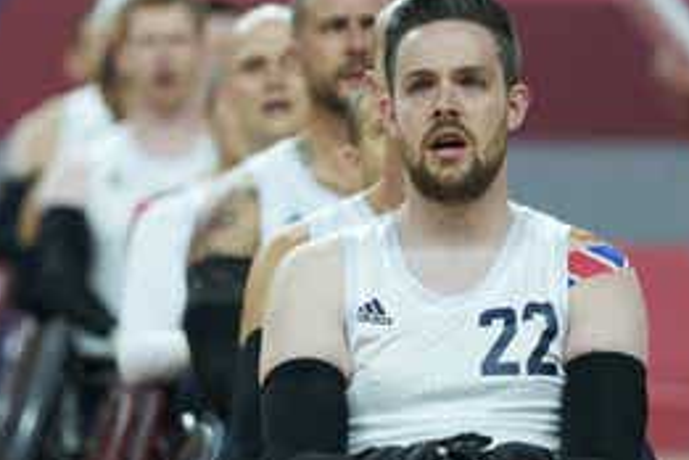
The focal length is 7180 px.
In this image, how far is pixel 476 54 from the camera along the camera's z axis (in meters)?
9.70

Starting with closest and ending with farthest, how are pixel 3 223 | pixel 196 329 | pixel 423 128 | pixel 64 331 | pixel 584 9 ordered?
pixel 423 128 < pixel 196 329 < pixel 64 331 < pixel 3 223 < pixel 584 9

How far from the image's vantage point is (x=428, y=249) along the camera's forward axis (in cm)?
990

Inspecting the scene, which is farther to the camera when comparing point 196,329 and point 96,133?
point 96,133

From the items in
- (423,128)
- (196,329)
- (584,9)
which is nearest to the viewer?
(423,128)

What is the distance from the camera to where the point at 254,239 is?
12266 mm

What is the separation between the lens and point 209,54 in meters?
16.9

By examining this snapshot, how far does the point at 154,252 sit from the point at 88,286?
125 inches

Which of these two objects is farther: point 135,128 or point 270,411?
point 135,128

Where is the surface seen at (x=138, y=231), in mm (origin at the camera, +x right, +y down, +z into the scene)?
(-386, 2, 13467)

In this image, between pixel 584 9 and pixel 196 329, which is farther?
pixel 584 9

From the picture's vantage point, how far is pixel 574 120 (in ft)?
98.2

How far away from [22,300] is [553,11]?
408 inches

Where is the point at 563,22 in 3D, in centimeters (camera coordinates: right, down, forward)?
(90, -85, 2942)

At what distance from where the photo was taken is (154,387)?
13431mm

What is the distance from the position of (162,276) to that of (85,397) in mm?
3634

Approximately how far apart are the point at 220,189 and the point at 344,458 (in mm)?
3274

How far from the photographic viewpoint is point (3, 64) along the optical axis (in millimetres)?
29017

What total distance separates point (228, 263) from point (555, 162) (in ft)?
59.3

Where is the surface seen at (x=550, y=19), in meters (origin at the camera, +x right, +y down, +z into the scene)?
(0.84, -0.86, 29.34)

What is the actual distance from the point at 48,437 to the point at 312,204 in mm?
4654

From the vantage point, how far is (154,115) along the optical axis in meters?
16.8

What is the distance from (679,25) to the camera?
6063 millimetres
